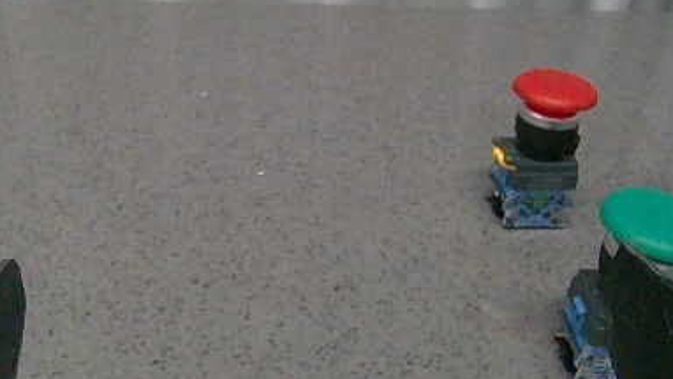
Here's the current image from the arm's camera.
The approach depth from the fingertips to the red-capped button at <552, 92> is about 21.6 cm.
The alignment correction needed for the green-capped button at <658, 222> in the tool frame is 13.7 cm to the right and 8.4 cm down.
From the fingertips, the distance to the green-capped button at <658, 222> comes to 19.8 cm.
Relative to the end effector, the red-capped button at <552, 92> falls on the right.
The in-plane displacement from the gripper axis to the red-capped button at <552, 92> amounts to 13.9 cm to the right and 8.4 cm down.
